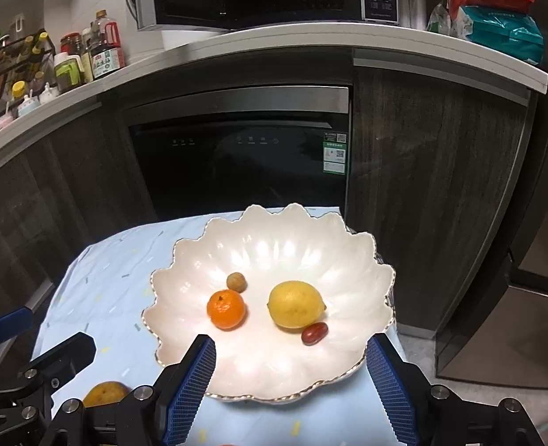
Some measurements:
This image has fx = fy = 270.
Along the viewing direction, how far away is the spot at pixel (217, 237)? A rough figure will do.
39 cm.
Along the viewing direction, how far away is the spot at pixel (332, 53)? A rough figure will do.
39 cm.
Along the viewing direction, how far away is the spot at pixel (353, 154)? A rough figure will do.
48 cm.
